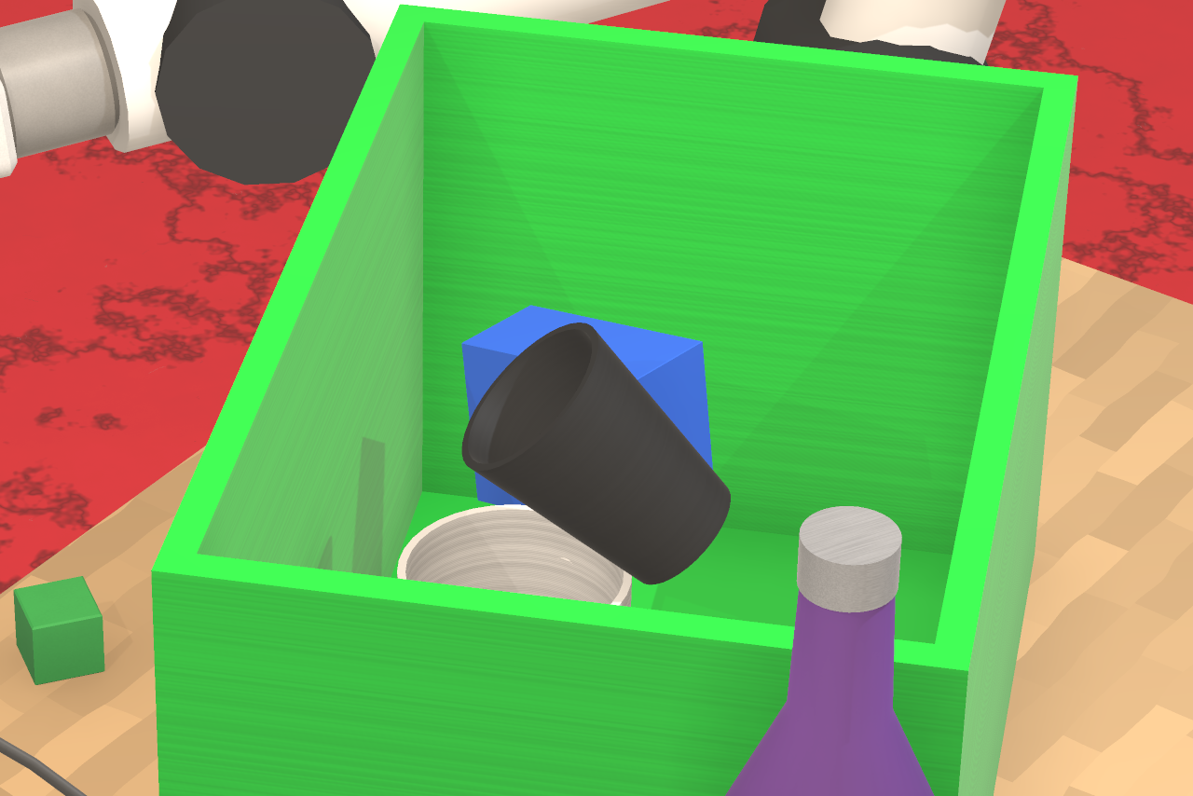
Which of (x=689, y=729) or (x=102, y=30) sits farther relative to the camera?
(x=102, y=30)

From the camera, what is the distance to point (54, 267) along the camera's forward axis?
3.59m

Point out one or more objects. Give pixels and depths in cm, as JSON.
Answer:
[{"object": "cube", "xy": [59, 630], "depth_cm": 180.0}]

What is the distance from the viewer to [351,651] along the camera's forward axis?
1.50 metres

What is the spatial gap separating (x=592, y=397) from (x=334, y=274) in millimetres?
118

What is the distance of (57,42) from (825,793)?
663 mm

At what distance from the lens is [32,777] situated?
1.76 m

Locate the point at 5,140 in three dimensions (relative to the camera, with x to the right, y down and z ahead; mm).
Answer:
(-241, -105, 1926)

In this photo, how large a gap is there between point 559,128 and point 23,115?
0.25m

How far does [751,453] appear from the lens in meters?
1.88

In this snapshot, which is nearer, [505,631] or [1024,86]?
[505,631]

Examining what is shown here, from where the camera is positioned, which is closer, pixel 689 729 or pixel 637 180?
pixel 689 729

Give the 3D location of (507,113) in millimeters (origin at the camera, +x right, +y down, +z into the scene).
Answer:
(-34, -109, 1816)

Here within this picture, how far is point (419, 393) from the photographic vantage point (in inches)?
74.33

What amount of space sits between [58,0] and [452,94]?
2164mm

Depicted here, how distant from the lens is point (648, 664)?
1485mm

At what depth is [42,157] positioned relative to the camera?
3721mm

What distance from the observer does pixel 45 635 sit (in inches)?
70.83
